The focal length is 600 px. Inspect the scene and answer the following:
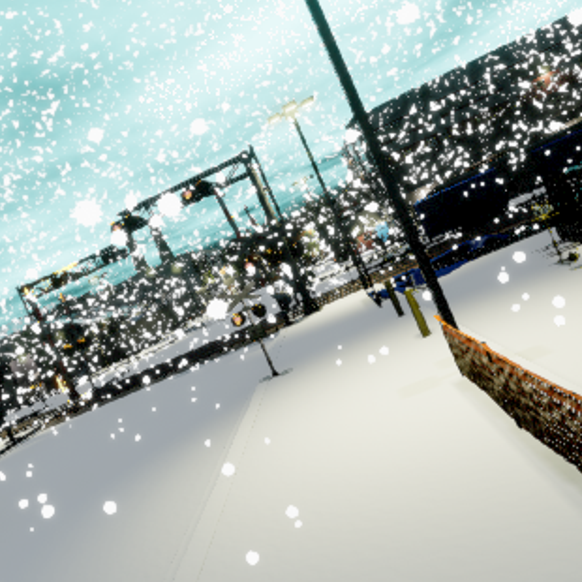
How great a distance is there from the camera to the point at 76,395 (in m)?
41.2

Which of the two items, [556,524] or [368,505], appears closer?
[556,524]

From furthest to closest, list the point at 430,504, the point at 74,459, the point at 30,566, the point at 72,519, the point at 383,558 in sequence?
1. the point at 74,459
2. the point at 72,519
3. the point at 30,566
4. the point at 430,504
5. the point at 383,558

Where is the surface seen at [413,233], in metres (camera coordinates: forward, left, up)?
(10.56, -1.99, 0.95)

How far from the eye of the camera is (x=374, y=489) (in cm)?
736

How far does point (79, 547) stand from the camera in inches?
404

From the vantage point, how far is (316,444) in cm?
991

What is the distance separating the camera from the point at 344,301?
98.8ft

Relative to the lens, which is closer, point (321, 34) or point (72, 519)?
point (321, 34)

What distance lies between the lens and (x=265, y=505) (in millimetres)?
8102

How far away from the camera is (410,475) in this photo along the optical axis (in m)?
7.35

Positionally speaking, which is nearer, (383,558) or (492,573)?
(492,573)

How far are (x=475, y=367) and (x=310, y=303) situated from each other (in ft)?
72.9

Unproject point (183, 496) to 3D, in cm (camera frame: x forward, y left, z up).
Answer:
(1079, 204, -380)

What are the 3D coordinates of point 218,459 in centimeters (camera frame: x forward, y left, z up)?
(1235, 157, -352)

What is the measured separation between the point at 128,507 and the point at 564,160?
26.1 metres

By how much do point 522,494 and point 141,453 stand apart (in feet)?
39.3

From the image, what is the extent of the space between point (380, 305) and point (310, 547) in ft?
54.4

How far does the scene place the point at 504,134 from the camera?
232 feet

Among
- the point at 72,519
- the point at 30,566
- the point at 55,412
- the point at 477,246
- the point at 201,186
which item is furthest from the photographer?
the point at 55,412

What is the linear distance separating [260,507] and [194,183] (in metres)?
25.0

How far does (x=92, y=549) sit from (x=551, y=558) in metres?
7.75

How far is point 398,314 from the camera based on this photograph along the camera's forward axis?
1889cm
